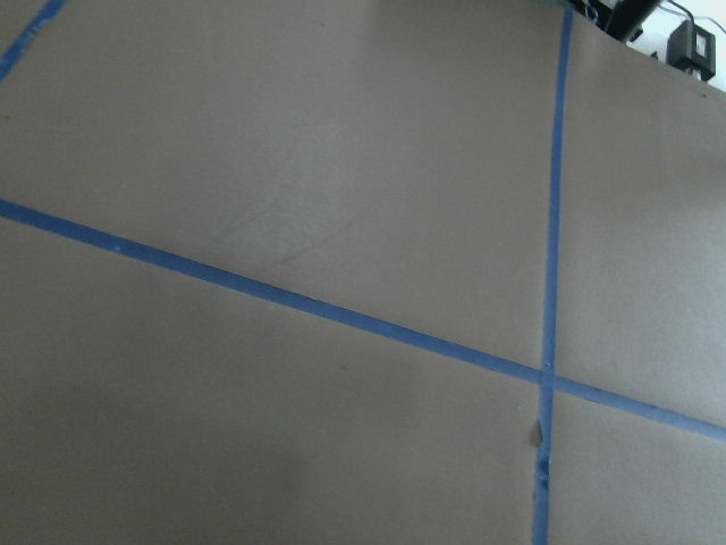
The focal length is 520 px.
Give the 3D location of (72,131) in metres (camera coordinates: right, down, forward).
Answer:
(-0.183, -0.087, 0.327)

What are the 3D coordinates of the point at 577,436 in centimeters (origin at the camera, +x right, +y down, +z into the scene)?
(14.3, 11.1, 35.0)

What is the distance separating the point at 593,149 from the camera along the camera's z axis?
481 mm

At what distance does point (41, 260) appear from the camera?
289 millimetres

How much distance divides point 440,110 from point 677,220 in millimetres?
241

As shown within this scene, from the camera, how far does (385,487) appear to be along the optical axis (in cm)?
29.8

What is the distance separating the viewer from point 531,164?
446 millimetres

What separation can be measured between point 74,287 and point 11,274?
32 millimetres

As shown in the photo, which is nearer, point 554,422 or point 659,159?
point 554,422

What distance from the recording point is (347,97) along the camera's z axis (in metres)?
0.411

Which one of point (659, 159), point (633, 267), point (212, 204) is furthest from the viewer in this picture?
point (659, 159)

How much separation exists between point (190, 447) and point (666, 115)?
546 mm

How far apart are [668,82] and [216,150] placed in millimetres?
497

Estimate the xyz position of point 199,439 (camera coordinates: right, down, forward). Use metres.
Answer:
(-0.087, 0.090, 0.278)

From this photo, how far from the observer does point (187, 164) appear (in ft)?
1.124

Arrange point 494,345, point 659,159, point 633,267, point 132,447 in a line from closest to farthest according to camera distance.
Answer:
1. point 132,447
2. point 494,345
3. point 633,267
4. point 659,159

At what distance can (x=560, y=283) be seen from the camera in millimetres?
401

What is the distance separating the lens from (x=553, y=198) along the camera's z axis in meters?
0.437

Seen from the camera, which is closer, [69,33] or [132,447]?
[132,447]

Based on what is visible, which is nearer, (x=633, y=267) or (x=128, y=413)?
(x=128, y=413)

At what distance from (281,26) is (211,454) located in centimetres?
32.6

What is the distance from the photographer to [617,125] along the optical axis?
507 mm

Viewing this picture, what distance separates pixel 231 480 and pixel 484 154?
309 millimetres
